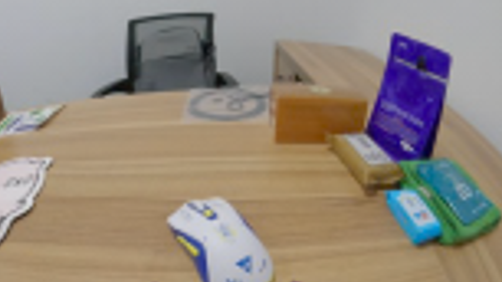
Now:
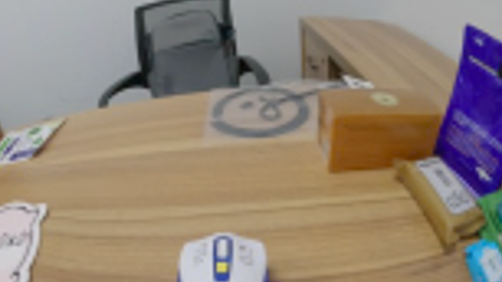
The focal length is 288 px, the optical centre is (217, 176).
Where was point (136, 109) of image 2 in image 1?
[126, 99]
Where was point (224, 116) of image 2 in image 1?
[199, 106]
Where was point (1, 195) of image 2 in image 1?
[7, 154]
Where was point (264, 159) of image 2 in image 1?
[226, 133]
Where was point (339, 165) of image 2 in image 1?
[283, 137]
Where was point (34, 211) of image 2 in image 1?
[40, 162]
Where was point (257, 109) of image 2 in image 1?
[225, 103]
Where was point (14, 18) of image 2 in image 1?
[15, 16]
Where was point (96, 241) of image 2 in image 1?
[93, 178]
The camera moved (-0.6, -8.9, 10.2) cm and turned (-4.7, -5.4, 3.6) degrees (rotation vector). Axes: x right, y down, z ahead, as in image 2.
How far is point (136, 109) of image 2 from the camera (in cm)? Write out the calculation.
Same point in image 1: (126, 99)
Lens distortion: too large to triangulate
Depth by eye ≈ 53.0 cm
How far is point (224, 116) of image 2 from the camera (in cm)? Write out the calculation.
Same point in image 1: (199, 106)
Lens distortion: small
Corrected for the turn = (199, 106) rotated by (4.7, 5.4, -3.6) degrees = (221, 81)
Parallax in y = 81 - 116 = -35 px
Pixels from centre = 81 - 176 = -95 px
Depth = (focal length · move down - pixels from centre · move ahead) / parallax = (288 · (-8.9) - (-95) · 10.2) / (-35) = (-2563.2 - (-969)) / (-35) = -1594.2 / (-35) = 45.5 cm
